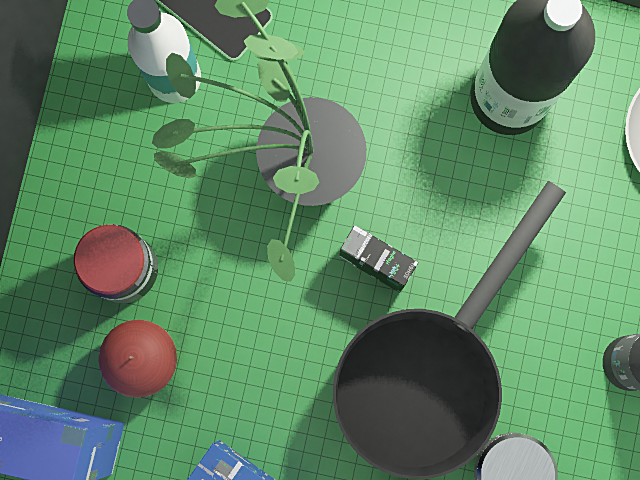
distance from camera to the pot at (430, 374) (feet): 4.3
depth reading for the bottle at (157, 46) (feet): 3.8
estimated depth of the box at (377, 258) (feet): 4.1
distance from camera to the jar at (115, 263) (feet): 4.0
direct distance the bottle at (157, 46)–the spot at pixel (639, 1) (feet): 1.8
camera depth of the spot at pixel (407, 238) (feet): 4.3
